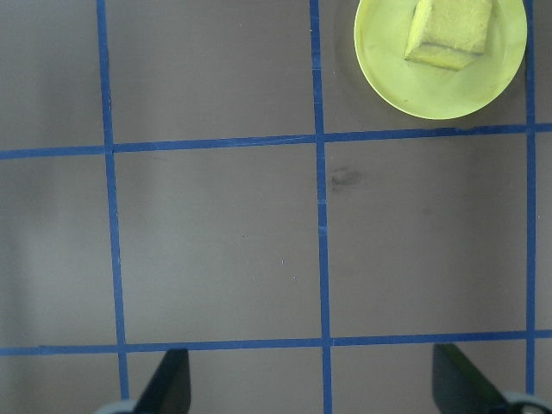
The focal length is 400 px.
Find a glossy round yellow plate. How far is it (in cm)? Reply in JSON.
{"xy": [426, 90], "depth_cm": 43.9}
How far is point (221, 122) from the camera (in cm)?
45.3
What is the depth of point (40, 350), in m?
0.48
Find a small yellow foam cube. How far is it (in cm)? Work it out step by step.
Pixel: (447, 38)
Edge pixels: (412, 24), (485, 37)
Size in pixels = sqrt((485 - 412)^2 + (37 - 24)^2) = 74 px
Real size ≈ 7.4 cm
Depth = focal length * real size / size in pixels = 400 * 7.4 / 74 = 40.0 cm
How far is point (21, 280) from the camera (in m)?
0.47
